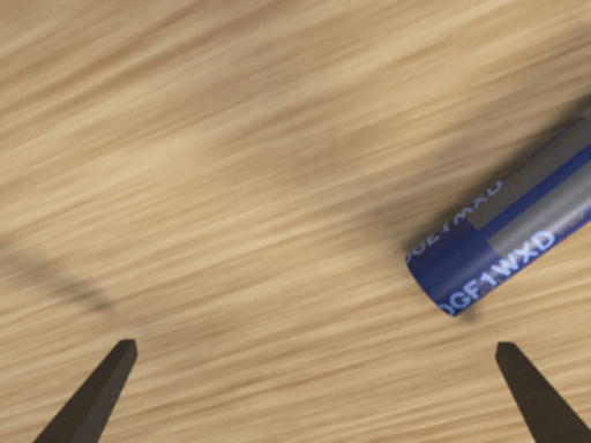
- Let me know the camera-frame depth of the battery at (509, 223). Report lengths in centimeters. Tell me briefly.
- The depth of the battery at (509, 223) is 10.7 cm.
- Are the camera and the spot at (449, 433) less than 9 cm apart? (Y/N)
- N
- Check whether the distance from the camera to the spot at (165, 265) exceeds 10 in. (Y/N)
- N
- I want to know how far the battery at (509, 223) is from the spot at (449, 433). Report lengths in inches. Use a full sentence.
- The straight-line distance between the battery at (509, 223) and the spot at (449, 433) is 3.8 in.
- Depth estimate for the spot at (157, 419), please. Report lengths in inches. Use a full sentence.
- From the lens, the spot at (157, 419) is about 6.6 in away.
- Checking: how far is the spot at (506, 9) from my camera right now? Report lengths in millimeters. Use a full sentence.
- The z-distance from the camera to the spot at (506, 9) is 105 mm.
